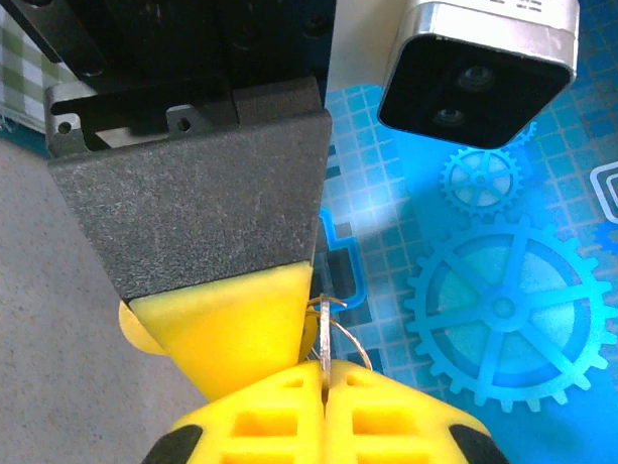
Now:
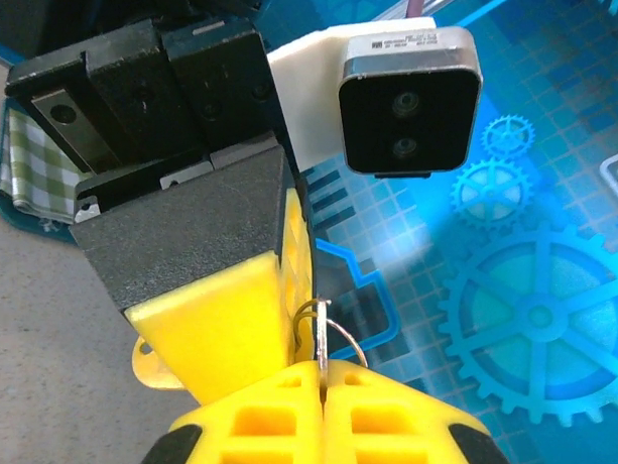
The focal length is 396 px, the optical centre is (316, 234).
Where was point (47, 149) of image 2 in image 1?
[7, 31]
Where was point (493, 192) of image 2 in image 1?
[483, 178]
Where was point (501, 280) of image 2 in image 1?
[474, 267]
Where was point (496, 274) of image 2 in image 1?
[470, 260]
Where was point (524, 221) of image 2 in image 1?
[508, 213]
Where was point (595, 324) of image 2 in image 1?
[552, 322]
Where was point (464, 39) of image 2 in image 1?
moved
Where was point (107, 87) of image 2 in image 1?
moved
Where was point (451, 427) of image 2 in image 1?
on the gripper
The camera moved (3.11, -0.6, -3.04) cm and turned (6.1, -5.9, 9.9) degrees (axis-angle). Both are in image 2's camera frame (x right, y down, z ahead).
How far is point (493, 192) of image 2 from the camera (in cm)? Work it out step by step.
In image 1: (483, 178)
Lens distortion: small
With the camera's turn undone = (483, 178) rotated by (-6.1, 5.9, -9.9) degrees = (521, 186)
Shift in x = 521 - 493 = 28 px
Pixels from centre = 521 - 316 = 205 px
Depth = (focal length * move right - pixels from centre * move ahead) / shift = (396 * 3.11 - 205 * (-3.04)) / 28 = (1231.56 - (-623.2)) / 28 = 1854.76 / 28 = 66.2 cm
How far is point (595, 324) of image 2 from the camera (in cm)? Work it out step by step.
In image 1: (552, 322)
Lens distortion: small
With the camera's turn undone = (552, 322) rotated by (-6.1, 5.9, -9.9) degrees = (635, 325)
Shift in x = 635 - 595 = 40 px
Pixels from centre = 635 - 316 = 319 px
Depth = (focal length * move right - pixels from centre * move ahead) / shift = (396 * 3.11 - 319 * (-3.04)) / 40 = (1231.56 - (-969.76)) / 40 = 2201.32 / 40 = 55.0 cm
